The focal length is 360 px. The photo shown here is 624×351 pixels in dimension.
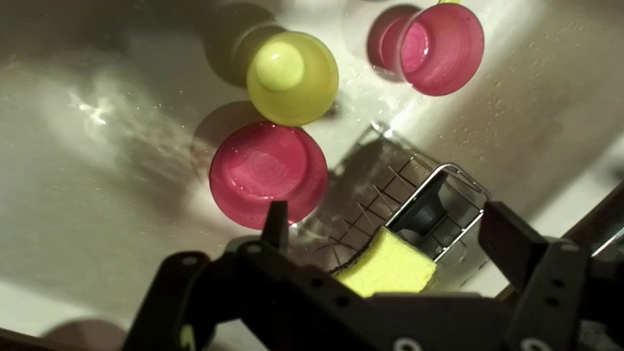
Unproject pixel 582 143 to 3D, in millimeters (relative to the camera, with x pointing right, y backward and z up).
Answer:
(209, -279, 26)

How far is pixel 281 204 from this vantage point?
149 mm

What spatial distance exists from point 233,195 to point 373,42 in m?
0.222

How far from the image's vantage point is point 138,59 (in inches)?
13.14

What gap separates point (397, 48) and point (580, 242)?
207 mm

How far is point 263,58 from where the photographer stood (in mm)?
350

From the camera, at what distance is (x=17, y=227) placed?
0.833 feet

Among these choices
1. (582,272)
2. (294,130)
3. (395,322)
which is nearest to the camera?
(395,322)

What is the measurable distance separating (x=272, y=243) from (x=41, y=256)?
0.218 m

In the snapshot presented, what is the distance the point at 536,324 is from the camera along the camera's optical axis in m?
0.075

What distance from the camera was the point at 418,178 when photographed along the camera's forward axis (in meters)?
0.409

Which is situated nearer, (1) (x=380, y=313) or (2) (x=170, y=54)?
(1) (x=380, y=313)

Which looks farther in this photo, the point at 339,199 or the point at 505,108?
the point at 339,199

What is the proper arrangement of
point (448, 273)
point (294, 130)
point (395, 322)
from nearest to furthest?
point (395, 322) < point (448, 273) < point (294, 130)

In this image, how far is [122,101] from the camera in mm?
345

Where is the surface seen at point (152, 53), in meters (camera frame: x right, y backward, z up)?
(-0.151, -0.334, 0.115)

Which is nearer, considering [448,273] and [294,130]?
[448,273]

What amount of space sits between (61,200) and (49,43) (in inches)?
5.48

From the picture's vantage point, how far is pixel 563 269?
100 mm

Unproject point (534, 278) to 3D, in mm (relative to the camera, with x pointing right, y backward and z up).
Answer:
(57, -94, -27)

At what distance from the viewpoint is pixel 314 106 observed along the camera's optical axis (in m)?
0.319

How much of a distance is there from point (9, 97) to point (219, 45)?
0.179 metres

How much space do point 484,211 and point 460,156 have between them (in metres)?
0.226
